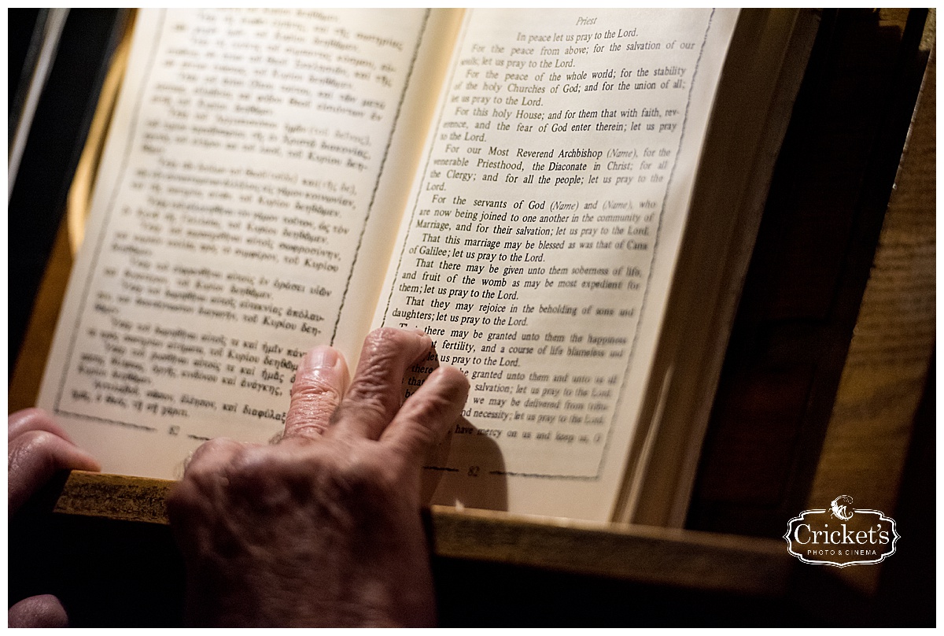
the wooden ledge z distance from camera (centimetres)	24.8
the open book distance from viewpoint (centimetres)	30.8
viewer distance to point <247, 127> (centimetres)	35.2
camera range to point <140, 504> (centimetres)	27.6
